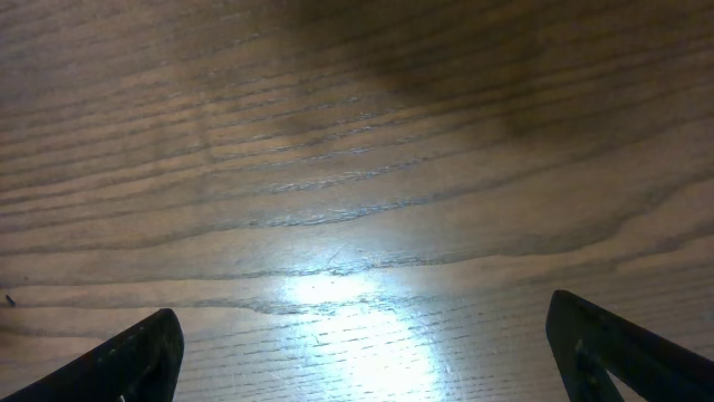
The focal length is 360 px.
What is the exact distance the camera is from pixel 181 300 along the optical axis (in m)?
0.180

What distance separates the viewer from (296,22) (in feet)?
0.483

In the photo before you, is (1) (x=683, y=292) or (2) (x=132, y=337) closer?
(2) (x=132, y=337)

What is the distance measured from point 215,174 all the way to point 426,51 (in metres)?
0.106

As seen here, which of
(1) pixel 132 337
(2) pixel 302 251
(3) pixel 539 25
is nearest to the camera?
(1) pixel 132 337

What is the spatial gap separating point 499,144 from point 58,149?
7.85 inches

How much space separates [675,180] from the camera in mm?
150

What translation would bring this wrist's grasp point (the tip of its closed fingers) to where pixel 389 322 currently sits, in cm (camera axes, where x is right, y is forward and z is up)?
(1.8, 8.0, -2.4)

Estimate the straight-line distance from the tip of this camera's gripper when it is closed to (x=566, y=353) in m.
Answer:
0.052

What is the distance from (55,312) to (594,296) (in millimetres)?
267

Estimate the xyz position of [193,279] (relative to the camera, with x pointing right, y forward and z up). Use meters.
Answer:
(-0.079, 0.177, -0.039)

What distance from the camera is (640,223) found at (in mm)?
155

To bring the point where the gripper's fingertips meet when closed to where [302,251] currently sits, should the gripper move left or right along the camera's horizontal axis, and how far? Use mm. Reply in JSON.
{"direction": "left", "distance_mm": 24}

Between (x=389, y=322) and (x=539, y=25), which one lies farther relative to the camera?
(x=389, y=322)

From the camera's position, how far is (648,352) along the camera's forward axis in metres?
0.063

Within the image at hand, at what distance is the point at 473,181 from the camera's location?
0.514 feet

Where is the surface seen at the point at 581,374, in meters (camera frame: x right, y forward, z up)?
(0.052, 0.082, -0.040)

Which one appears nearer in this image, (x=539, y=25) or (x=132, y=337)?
(x=132, y=337)

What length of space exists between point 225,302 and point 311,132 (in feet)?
0.309

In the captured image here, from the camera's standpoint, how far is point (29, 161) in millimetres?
169

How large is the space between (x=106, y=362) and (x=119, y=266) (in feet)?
0.425

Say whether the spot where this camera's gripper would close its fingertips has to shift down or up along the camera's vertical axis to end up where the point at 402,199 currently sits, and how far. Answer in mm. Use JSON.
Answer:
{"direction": "up", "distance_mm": 35}

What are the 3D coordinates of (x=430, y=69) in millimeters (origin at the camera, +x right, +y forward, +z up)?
(31, 148, 53)

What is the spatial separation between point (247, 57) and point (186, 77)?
2.8 centimetres

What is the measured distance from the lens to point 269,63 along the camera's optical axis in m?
0.152

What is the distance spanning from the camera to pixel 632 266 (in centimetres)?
15.9

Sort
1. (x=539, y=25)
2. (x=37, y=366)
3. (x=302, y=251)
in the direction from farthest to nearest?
(x=37, y=366)
(x=302, y=251)
(x=539, y=25)
